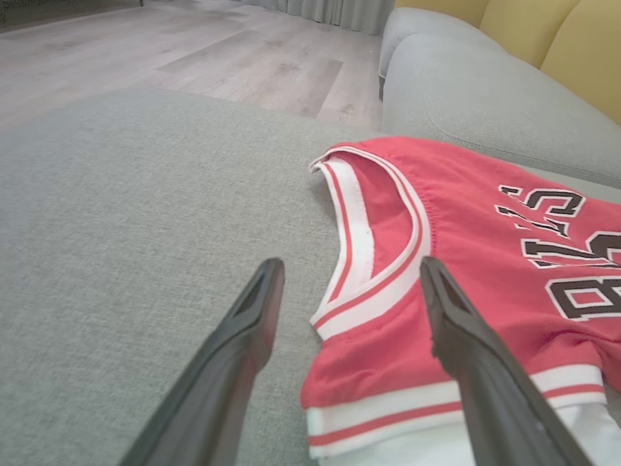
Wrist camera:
**Question:** Under 4 inches from the camera, the point at (389, 404)? (yes/no)
**Answer:** No.

**Question:** Looking at this photo, what's the depth of the point at (187, 116)?
**Answer:** Approx. 14.4 inches.

**Question:** which is deeper the point at (238, 277) or the point at (26, 94)
**Answer:** The point at (26, 94).

**Question:** How far off is the point at (315, 412) from whoever took this picture?
**Answer:** Approx. 5.2 inches.

**Question:** Guess how far the point at (222, 80) is from the lens.
**Answer:** Approx. 61.0 inches.

**Question:** What's the z-distance of the point at (224, 248) from the camera?
**Answer:** Approx. 8.4 inches.

**Question:** Distance from the point at (187, 116) to the point at (224, 248)?
**Answer:** Approx. 8.3 inches.

